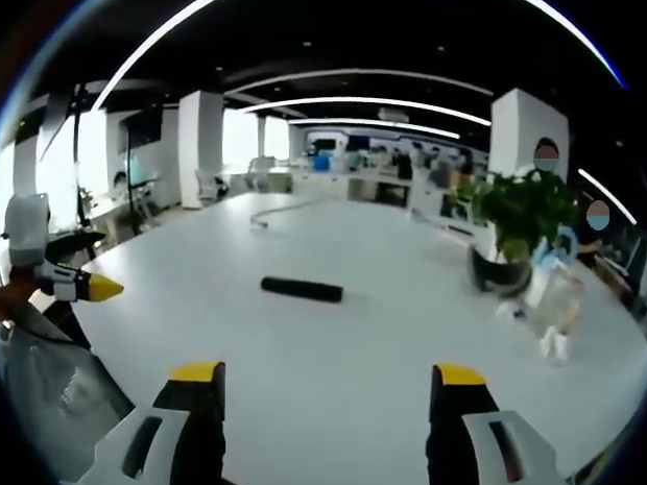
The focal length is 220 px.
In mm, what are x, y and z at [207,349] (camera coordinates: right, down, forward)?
(-160, 143, 245)

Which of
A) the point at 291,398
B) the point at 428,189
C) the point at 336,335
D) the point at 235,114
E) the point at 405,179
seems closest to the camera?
the point at 291,398

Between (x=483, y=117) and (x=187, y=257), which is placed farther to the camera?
(x=483, y=117)

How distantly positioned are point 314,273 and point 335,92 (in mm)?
5343

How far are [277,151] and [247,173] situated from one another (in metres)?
3.677

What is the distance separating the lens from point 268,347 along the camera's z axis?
26.4cm

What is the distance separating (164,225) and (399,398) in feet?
3.163

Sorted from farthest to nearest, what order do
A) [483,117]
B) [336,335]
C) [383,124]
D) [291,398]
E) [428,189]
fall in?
[383,124]
[483,117]
[428,189]
[336,335]
[291,398]

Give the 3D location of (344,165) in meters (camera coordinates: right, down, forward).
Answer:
(0.343, -1.265, 3.444)

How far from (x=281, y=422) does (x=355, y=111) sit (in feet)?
22.371

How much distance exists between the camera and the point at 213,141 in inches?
156.33

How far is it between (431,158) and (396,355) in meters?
3.761

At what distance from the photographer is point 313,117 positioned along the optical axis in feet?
19.370

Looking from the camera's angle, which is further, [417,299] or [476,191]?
[476,191]

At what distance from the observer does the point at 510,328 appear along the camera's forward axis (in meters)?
0.278

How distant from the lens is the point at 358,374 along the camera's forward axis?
22.9 cm

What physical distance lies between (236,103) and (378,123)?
3.968 metres

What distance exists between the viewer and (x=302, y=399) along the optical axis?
19.5 cm

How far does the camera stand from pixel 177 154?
13.219 ft

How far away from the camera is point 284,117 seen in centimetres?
603.6

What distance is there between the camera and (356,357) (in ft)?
0.840

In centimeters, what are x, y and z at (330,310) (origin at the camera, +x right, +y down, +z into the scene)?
(1.1, 11.0, 34.6)

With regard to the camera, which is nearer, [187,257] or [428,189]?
[187,257]
